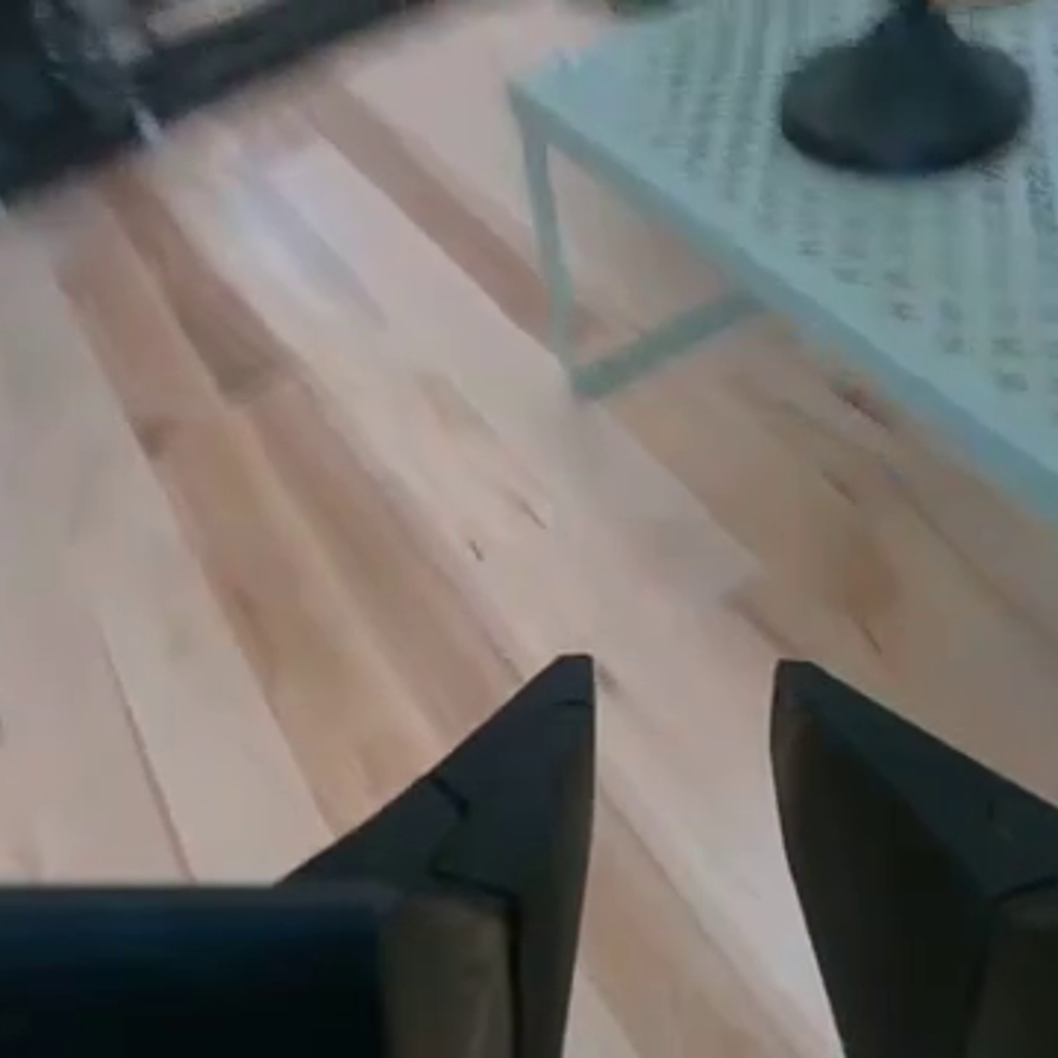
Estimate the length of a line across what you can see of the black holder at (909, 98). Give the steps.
Physical size ≈ 6.3 cm
Edge pixels: (786, 88), (1027, 88)
Size in the image = 1027 − 786 = 241 px
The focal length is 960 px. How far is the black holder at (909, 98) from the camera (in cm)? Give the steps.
Depth = focal length × physical size ÷ size in the image = 960 × 6.3 ÷ 241 = 25.1 cm
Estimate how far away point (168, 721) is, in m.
0.339
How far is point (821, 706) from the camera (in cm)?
9.1
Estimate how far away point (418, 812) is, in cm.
6.9
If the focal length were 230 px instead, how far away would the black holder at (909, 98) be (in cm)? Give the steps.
Depth = focal length × physical size ÷ size in the image = 230 × 6.3 ÷ 241 = 6.0 cm
